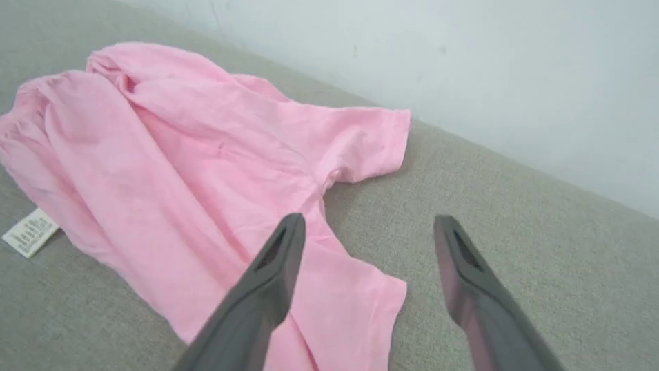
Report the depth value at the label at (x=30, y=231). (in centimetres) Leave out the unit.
23.8

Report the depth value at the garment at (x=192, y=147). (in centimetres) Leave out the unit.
28.0

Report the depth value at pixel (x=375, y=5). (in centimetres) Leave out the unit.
45.2

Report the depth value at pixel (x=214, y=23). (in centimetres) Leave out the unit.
63.7

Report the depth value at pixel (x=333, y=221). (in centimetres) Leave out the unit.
26.5

